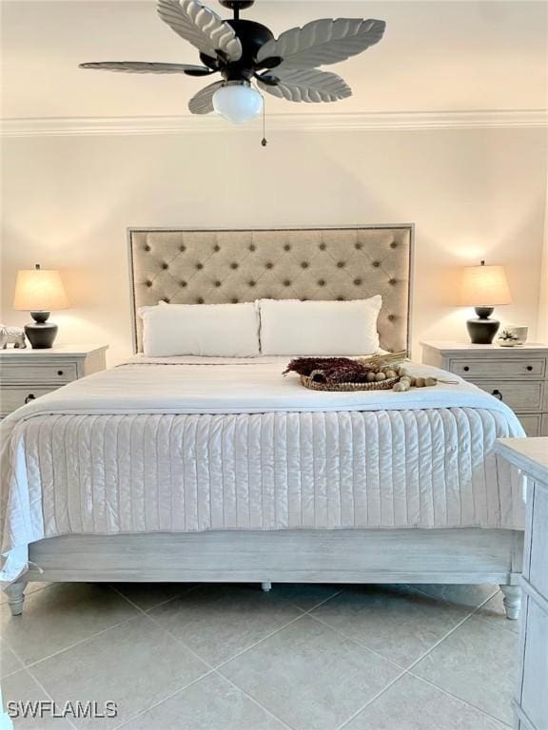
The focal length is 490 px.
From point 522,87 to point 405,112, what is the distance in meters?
0.71

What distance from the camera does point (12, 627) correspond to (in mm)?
1701

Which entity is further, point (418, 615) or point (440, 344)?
point (440, 344)

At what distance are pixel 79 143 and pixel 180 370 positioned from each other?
6.77 ft

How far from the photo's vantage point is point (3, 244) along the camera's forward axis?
3557 mm

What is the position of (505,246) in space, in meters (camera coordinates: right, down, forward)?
(1.67, -0.85, 3.51)

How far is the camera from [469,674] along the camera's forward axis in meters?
1.46

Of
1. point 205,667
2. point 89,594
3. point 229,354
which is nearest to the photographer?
point 205,667

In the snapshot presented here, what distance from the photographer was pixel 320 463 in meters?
1.63

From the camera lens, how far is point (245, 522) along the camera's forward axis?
1.64 m

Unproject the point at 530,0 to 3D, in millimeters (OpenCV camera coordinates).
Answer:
(1093, -1555, 2078)

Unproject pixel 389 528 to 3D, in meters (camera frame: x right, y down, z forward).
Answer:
(0.39, 0.56, 1.66)

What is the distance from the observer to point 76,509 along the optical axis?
1658 millimetres

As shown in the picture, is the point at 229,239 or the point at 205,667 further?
the point at 229,239

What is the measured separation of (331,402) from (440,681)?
896 mm

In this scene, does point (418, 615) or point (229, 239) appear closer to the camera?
point (418, 615)

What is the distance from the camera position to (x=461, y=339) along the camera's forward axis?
11.9ft

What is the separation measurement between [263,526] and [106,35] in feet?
7.63

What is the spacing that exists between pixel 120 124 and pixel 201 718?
346cm

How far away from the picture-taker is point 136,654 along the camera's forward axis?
1555 mm

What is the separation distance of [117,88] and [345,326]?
1988mm

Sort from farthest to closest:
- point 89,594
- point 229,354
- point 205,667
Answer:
point 229,354, point 89,594, point 205,667

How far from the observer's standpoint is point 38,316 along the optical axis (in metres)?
3.32
